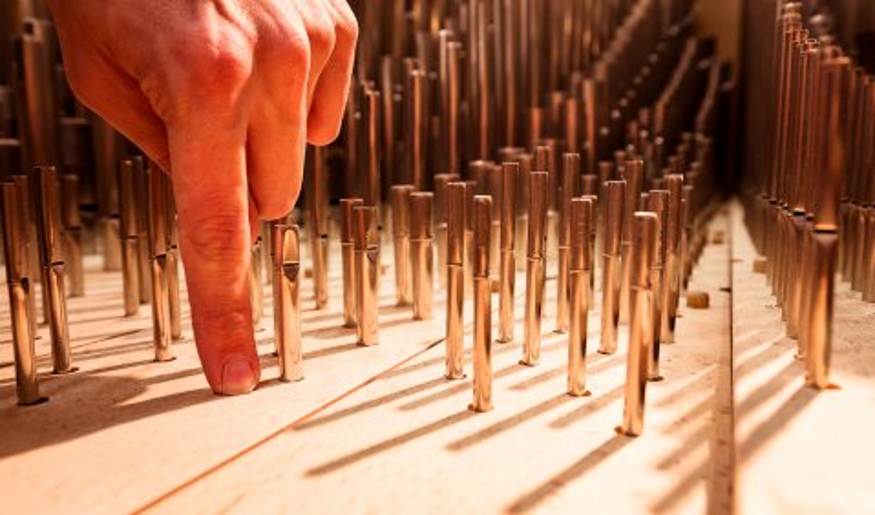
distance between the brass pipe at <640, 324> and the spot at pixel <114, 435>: 15.5 centimetres
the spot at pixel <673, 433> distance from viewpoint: 36.2 centimetres
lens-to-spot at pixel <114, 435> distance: 36.8 centimetres
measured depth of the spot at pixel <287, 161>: 39.9 centimetres
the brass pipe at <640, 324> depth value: 35.6 centimetres
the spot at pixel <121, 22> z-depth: 37.5 centimetres
